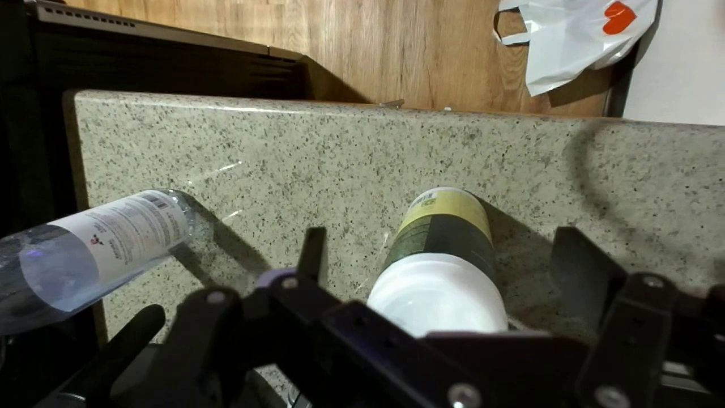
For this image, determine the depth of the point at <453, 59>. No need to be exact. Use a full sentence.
The distance from the camera to the point at <453, 59> is 46in.
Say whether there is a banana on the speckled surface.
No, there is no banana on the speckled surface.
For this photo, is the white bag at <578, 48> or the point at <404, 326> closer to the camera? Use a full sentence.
Comparing the white bag at <578, 48> with the point at <404, 326>, the nearer to the camera is the point at <404, 326>.
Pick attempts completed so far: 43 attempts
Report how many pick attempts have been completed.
43 attempts
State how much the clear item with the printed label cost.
Can't tell its price from the photo.
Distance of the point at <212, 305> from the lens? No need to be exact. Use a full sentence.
In camera coordinates, the point at <212, 305> has a depth of 4in.
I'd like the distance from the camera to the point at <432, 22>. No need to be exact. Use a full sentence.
The point at <432, 22> has a depth from the camera of 46in.
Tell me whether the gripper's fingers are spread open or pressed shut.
The gripper's fingers are spread open.
